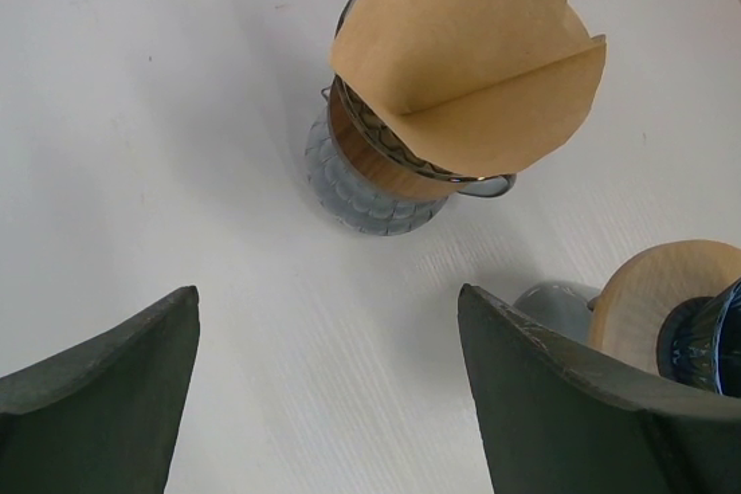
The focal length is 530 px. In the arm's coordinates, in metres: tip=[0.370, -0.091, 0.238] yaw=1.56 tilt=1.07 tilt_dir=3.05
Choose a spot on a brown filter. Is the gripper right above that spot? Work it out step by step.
Brown filter: pixel (466, 47)
Where the gripper would land: (291, 319)
Offset right in the image ≈ 0.078 m
Offset up in the image ≈ 0.125 m
Image right, in the arm's axes = (cos(yaw), sin(yaw)) = (cos(1.56), sin(1.56)) = (0.011, 1.000)
Image up, in the arm's axes = (-sin(yaw), cos(yaw)) = (-1.000, 0.011)
Move = offset right × image right + offset up × image up = 0.078 × (0.011, 1.000) + 0.125 × (-1.000, 0.011) = (-0.124, 0.079) m
Target = tip + move = (0.370, -0.091) + (-0.124, 0.079) = (0.246, -0.012) m
Length of the move = √((-0.124)² + 0.079²) = 0.147 m
Lined up (within 0.02 m)? 0.147 ≥ 0.02, so no
